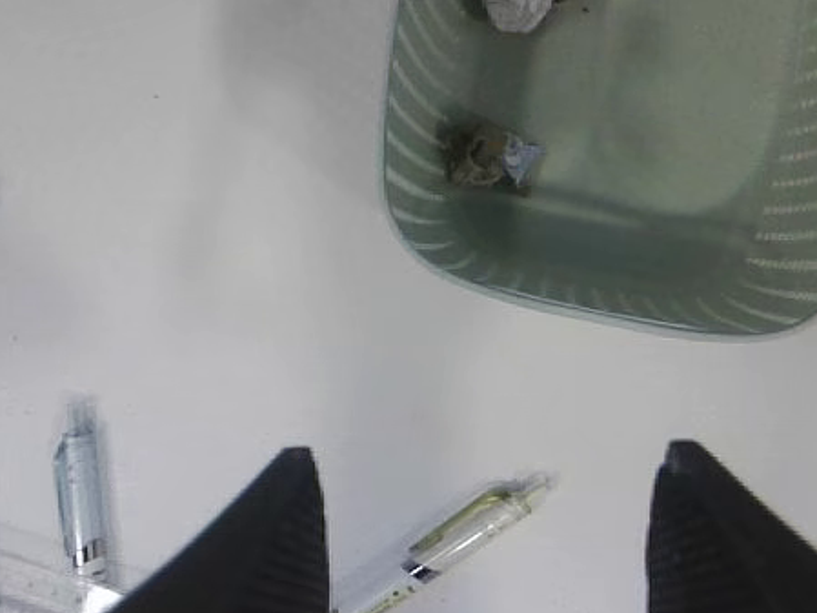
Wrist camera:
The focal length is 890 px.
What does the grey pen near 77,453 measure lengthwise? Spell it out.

seven centimetres

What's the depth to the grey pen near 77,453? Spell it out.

thirty-five centimetres

